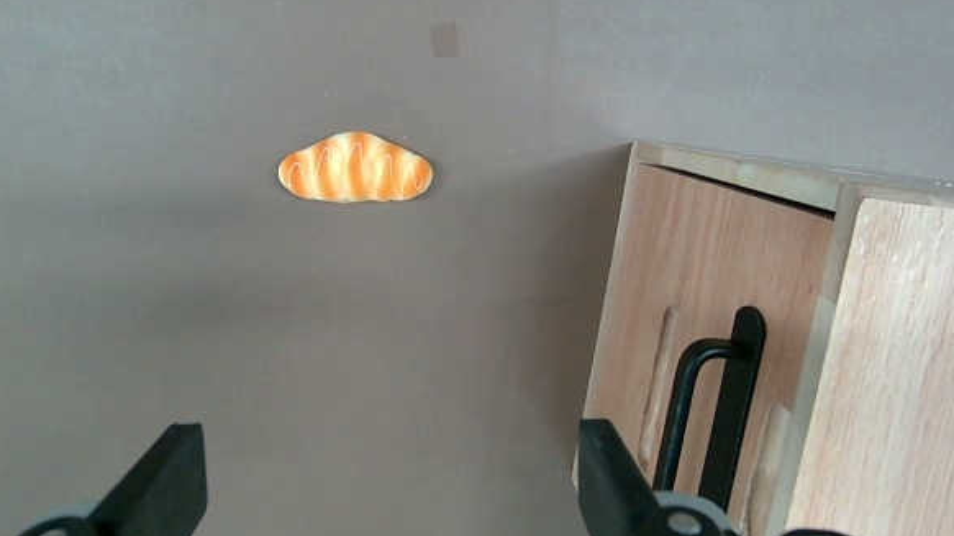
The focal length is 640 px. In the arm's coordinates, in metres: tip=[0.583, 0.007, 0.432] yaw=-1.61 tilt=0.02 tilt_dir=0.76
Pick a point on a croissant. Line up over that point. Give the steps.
Croissant: at (351, 168)
Spot straight below the gripper: (424, 185)
Gap right in the image ≈ -0.063 m
Gap up in the image ≈ 0.019 m
Image right, in the arm's axes = (cos(yaw), sin(yaw)) = (cos(-1.61), sin(-1.61)) = (-0.039, -0.999)
Image up, in the arm's axes = (-sin(yaw), cos(yaw)) = (0.999, -0.039)
Move = gap right * image right + gap up * image up = -0.063 * (-0.039, -0.999) + 0.019 * (0.999, -0.039) = (0.021, 0.062) m
New position = tip + move = (0.583, 0.007) + (0.021, 0.062) = (0.604, 0.069) m
Length of the move = sqrt(0.021^2 + 0.062^2) = 0.065 m
Lined up before the move (within 0.02 m)? 0.065 >= 0.02, so no
